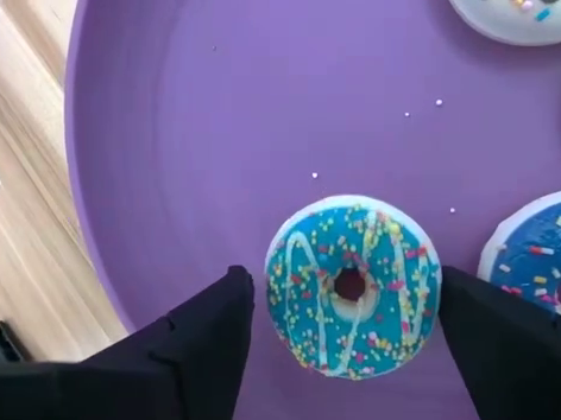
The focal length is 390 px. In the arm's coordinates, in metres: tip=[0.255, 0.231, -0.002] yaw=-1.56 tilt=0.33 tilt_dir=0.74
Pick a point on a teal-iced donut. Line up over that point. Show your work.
Teal-iced donut: at (351, 287)
Going straight down, the gripper lands at: (350, 280)
Error right in the image ≈ 0.001 m
Error up in the image ≈ 0.000 m
Image right, in the arm's axes = (cos(yaw), sin(yaw)) = (cos(-1.56), sin(-1.56)) = (0.011, -1.000)
Image up, in the arm's axes = (-sin(yaw), cos(yaw)) = (1.000, 0.011)
Move = error right · image right + error up · image up = 0.001 · (0.011, -1.000) + 0.000 · (1.000, 0.011) = (0.000, -0.001) m
Target = tip + move = (0.255, 0.231) + (0.000, -0.001) = (0.255, 0.230) m
Distance to move = √(0.000² + (-0.001)²) = 0.001 m
Lined up already (within 0.02 m)? 0.001 < 0.02, so yes
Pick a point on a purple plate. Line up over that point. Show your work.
Purple plate: at (201, 129)
Going straight down, the gripper lands at: (350, 280)
Error right in the image ≈ -0.043 m
Error up in the image ≈ 0.043 m
Image right, in the arm's axes = (cos(yaw), sin(yaw)) = (cos(-1.56), sin(-1.56)) = (0.011, -1.000)
Image up, in the arm's axes = (-sin(yaw), cos(yaw)) = (1.000, 0.011)
Move = error right · image right + error up · image up = -0.043 · (0.011, -1.000) + 0.043 · (1.000, 0.011) = (0.043, 0.043) m
Target = tip + move = (0.255, 0.231) + (0.043, 0.043) = (0.298, 0.274) m
Distance to move = √(0.043² + 0.043²) = 0.061 m
Lined up already (within 0.02 m)? 0.061 ≥ 0.02, so no
